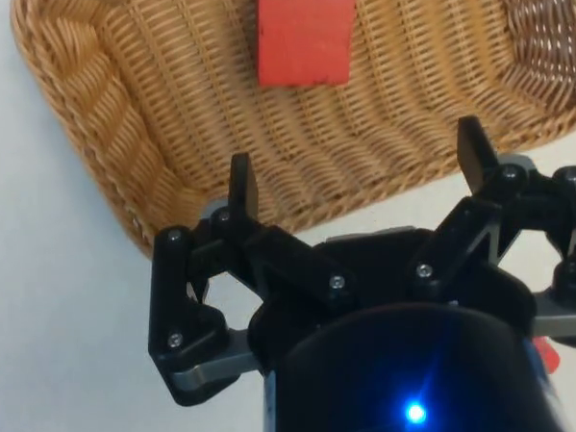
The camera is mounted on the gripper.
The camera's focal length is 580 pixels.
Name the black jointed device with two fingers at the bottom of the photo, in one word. Gripper
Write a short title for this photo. Robot Gripper Above a Wicker Basket
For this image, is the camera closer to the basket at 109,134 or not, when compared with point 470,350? Nope
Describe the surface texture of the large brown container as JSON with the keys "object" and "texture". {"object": "brown container", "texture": "woven"}
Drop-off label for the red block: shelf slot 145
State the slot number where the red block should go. Slot 145
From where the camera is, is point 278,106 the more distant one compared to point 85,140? Yep
